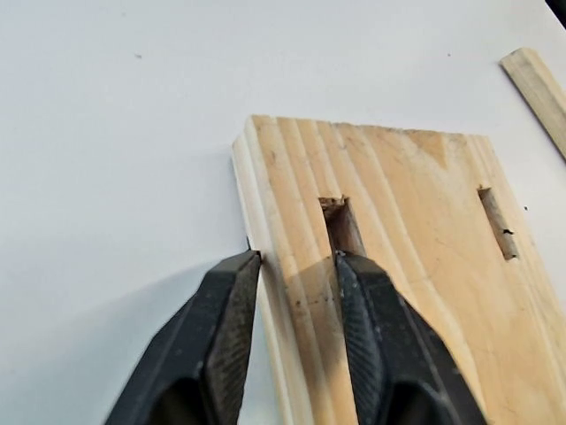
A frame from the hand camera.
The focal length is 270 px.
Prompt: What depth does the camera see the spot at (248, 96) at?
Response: It's 5.2 in away.

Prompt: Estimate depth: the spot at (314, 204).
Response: Around 4.0 in.

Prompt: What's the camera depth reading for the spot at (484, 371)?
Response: About 4.3 in.

